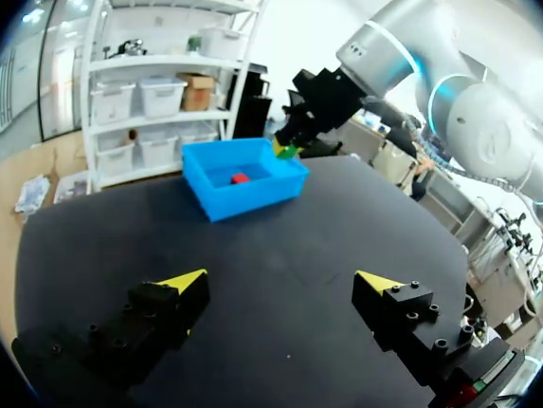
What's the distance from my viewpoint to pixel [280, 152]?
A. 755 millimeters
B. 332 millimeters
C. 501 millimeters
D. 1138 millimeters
B
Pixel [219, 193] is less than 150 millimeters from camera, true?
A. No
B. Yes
A
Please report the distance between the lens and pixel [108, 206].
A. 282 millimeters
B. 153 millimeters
A
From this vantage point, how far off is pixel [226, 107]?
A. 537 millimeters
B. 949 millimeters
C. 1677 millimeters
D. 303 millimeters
C
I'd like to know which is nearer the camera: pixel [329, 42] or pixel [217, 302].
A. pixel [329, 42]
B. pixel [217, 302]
B
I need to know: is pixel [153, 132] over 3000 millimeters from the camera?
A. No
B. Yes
A
